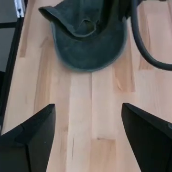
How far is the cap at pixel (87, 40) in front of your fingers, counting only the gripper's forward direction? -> approximately 0.269 metres
